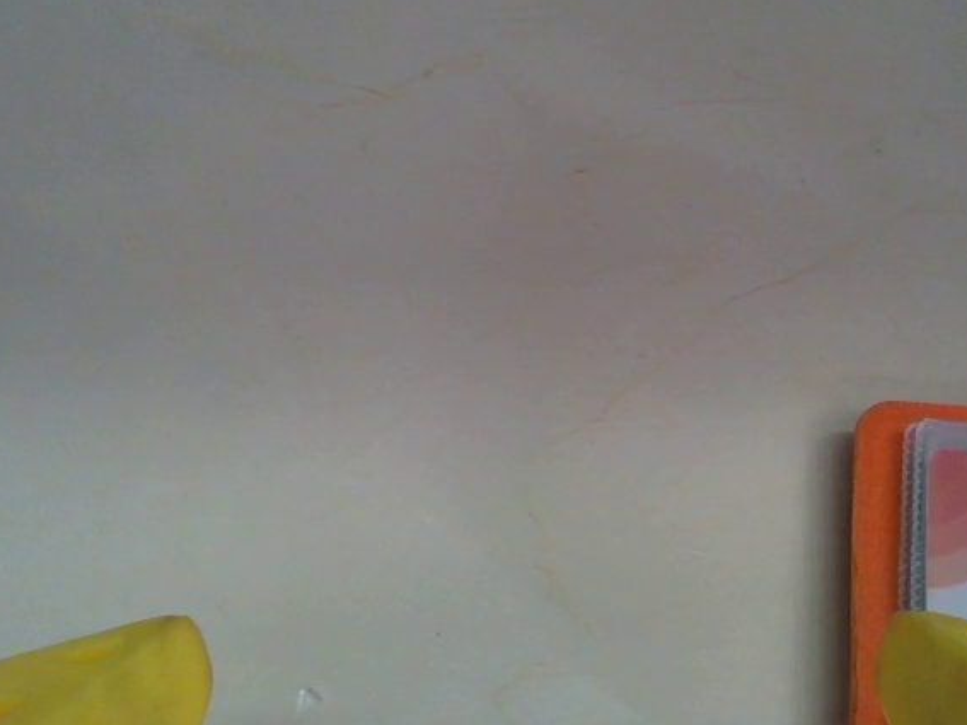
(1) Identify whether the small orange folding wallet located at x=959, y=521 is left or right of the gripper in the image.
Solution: Right
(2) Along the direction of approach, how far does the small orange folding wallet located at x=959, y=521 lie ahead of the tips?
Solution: 49 mm
